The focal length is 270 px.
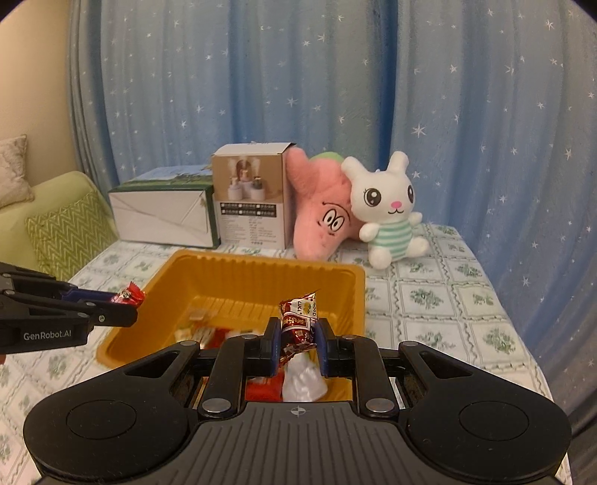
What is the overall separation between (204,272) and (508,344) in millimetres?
445

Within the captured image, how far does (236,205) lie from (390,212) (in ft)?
0.880

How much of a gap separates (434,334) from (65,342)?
0.383 m

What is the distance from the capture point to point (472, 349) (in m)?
0.296

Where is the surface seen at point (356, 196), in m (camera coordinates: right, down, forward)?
(0.095, -0.098, 0.432)

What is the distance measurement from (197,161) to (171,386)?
3.003ft

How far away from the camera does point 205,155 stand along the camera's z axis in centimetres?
83.1

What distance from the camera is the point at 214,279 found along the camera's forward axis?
0.386 meters

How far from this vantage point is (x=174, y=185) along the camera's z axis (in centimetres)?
49.5

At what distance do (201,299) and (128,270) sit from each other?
0.642ft

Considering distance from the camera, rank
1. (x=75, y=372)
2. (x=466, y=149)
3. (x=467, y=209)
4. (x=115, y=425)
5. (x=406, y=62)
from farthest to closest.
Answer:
(x=467, y=209)
(x=466, y=149)
(x=406, y=62)
(x=75, y=372)
(x=115, y=425)

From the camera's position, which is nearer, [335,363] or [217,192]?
[335,363]

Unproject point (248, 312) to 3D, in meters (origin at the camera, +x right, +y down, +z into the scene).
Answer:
(-0.066, 0.074, 0.374)

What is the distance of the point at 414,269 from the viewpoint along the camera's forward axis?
0.455 metres

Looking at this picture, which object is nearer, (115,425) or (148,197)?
(115,425)

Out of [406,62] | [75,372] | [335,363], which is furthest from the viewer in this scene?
[406,62]

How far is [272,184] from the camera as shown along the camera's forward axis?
1.517 feet

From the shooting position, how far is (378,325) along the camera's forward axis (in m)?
0.348

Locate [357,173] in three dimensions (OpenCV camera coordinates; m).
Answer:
(0.098, -0.138, 0.435)

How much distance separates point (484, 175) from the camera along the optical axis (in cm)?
55.2

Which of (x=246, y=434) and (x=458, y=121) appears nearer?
(x=246, y=434)

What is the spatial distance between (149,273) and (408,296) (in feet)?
1.446

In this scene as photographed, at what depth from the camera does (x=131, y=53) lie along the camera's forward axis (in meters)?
0.754
